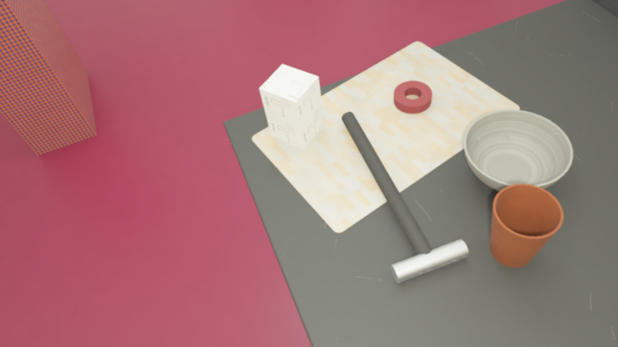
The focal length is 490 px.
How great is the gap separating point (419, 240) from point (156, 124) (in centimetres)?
175.7

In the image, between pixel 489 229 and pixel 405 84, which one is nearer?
pixel 489 229

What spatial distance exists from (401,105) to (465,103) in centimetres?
11.9

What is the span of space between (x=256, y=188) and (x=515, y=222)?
0.415 meters

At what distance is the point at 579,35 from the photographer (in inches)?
39.27

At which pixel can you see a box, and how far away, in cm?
(293, 105), 80.9 cm

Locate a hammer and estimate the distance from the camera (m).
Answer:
(403, 214), 0.754 m

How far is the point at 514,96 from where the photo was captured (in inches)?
35.99

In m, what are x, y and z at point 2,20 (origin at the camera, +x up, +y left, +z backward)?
(0.537, 1.073, -1.726)

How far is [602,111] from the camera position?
2.851 ft

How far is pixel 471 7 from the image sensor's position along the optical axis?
2495mm

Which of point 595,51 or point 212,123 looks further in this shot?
point 212,123

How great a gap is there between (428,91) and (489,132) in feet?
0.482

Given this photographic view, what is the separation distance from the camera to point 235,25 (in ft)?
8.634

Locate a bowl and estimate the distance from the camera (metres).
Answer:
(516, 149), 0.829 metres

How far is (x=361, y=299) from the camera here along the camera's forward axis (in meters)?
0.705

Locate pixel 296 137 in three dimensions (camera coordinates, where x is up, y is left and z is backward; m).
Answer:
(0.064, 0.021, -0.874)

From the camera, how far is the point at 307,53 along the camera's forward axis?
2417mm

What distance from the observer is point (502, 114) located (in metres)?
0.815

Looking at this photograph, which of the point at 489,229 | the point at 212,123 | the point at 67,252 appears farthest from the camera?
the point at 212,123
